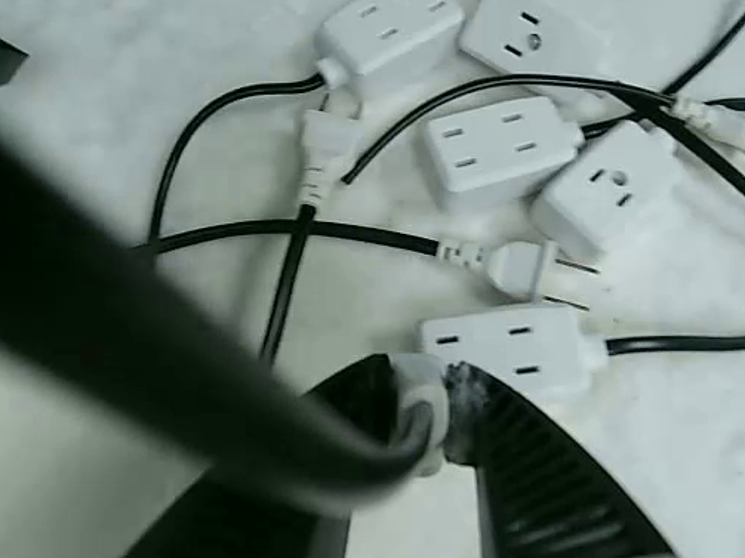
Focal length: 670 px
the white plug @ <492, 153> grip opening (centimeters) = 3.3
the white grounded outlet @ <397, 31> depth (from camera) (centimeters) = 24.5
